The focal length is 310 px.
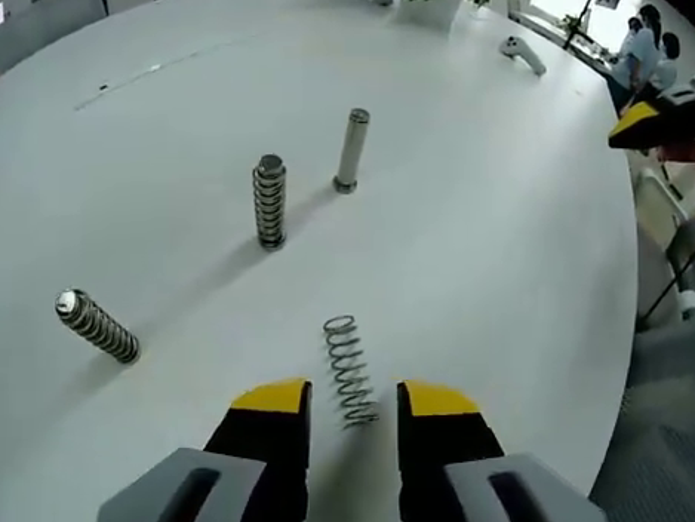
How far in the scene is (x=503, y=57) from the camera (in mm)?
525

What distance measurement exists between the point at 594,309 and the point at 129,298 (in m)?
0.318

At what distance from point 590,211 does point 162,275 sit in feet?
1.248

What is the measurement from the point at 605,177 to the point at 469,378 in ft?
1.230

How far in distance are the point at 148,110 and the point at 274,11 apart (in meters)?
0.412

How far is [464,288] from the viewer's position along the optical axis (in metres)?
0.181

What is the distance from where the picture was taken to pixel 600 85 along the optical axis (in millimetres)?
791

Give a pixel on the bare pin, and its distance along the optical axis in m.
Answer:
[354, 150], 0.182 m

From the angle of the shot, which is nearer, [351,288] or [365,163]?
[351,288]

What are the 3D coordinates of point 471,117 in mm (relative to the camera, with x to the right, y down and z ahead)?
(140, -159, 306)

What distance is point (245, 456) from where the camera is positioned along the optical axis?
0.225 feet

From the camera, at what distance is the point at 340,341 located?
0.153 m

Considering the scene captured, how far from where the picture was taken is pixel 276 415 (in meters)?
0.087

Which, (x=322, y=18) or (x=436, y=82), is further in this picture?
(x=322, y=18)

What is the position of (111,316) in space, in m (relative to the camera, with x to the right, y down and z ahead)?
(-0.130, 0.033, 0.136)

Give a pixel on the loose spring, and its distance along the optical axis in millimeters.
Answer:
(348, 368), 146 millimeters

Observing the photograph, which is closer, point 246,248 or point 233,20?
point 246,248

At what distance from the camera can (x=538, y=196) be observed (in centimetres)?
24.8

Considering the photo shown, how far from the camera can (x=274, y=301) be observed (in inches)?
6.27
